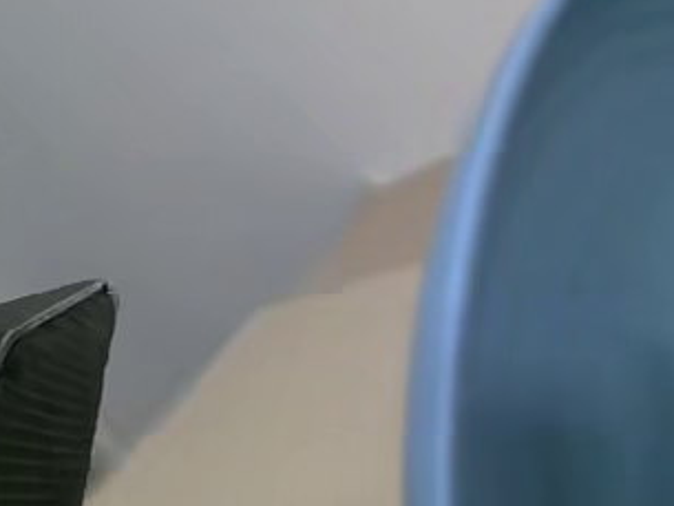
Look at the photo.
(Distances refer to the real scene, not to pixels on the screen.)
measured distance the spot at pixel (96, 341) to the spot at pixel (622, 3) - 3.3 in.
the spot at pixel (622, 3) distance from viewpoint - 4.8 in.
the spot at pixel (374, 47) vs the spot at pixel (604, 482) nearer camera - The spot at pixel (604, 482).
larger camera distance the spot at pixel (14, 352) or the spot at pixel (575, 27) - The spot at pixel (575, 27).
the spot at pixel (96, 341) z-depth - 3.7 in.
